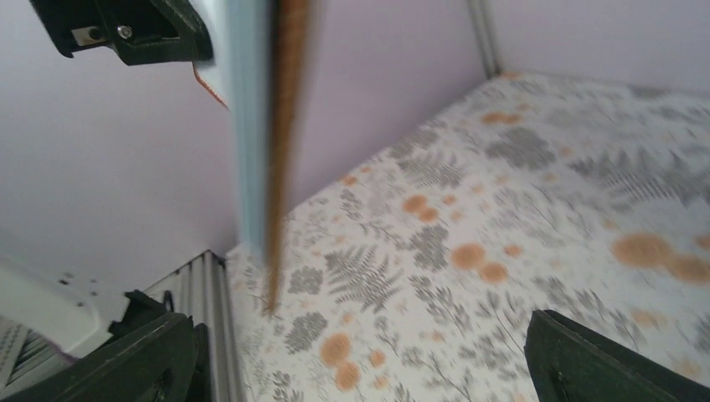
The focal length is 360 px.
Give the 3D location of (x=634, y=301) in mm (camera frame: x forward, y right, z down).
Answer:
(323, 252, 88)

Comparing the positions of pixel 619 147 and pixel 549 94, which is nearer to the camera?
pixel 619 147

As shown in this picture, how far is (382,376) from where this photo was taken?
374 millimetres

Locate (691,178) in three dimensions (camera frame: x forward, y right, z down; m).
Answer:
(0.389, 0.367, -0.028)

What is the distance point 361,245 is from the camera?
1.791ft

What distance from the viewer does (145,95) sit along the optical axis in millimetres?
582

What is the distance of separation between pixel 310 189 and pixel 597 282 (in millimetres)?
543

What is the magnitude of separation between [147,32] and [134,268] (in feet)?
2.134

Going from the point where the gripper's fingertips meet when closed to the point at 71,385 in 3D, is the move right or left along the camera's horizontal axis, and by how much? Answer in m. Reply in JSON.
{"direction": "left", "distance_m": 0.049}

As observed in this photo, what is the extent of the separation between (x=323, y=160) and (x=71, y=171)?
43.5 cm

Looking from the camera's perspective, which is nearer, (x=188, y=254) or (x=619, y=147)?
(x=619, y=147)

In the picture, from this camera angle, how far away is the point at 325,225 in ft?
2.065

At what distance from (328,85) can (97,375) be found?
2.210ft

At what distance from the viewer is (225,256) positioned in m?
0.758

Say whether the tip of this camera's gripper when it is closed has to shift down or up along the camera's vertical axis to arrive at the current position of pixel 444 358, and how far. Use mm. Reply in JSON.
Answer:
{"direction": "down", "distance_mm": 121}

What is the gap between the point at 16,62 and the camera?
51.0 centimetres

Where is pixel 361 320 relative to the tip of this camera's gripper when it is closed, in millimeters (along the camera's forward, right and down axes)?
(346, 4, 109)

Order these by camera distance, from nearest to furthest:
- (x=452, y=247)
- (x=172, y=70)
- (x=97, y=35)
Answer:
(x=97, y=35) < (x=452, y=247) < (x=172, y=70)

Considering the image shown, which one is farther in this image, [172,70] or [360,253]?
[172,70]

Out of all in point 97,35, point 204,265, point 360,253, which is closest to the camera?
point 97,35

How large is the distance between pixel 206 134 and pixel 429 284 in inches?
18.44

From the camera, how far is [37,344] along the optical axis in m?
0.743

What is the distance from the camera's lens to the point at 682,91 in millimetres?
494

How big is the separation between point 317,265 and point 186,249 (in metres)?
0.327

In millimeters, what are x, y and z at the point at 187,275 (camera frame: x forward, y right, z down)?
(697, -328, 140)

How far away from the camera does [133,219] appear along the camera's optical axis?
65.9 centimetres

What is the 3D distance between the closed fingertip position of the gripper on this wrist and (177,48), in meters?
0.151
